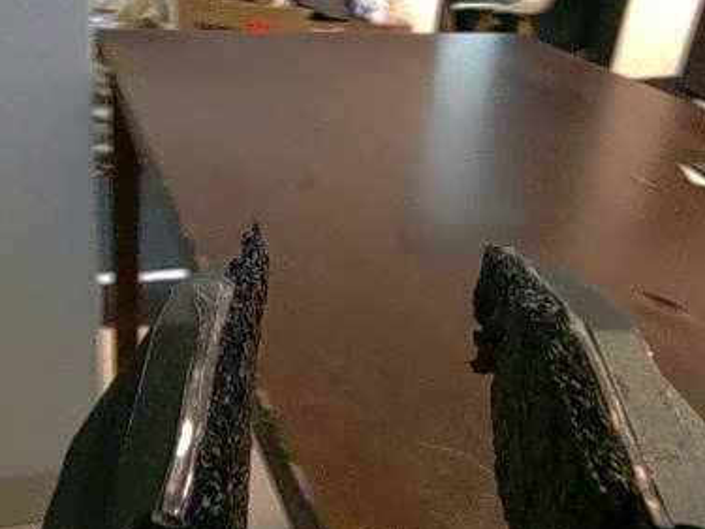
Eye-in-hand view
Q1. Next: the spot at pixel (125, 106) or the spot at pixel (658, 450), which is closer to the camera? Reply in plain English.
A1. The spot at pixel (658, 450) is the nearer one.

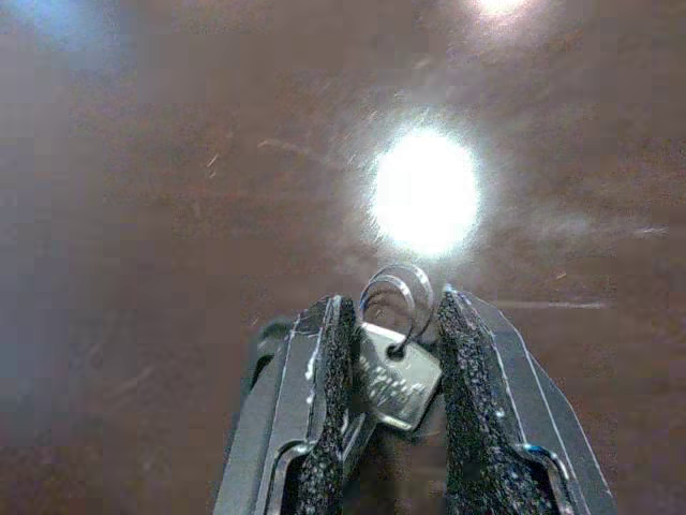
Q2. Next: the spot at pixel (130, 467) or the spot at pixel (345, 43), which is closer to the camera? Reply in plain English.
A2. The spot at pixel (130, 467) is the nearer one.

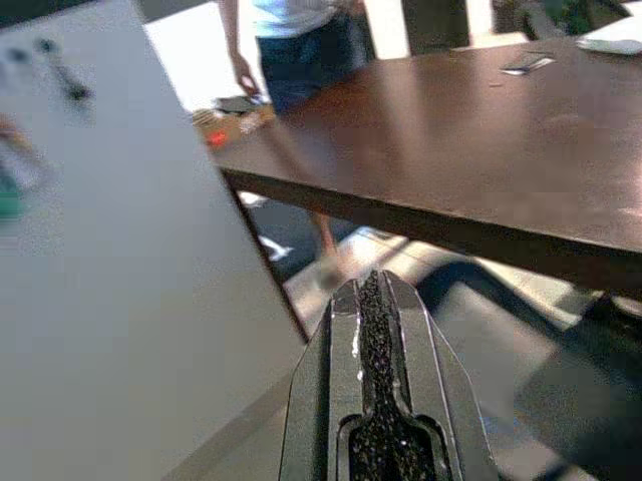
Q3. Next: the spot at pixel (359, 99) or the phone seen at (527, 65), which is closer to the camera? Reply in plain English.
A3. The phone seen at (527, 65) is the nearer one.

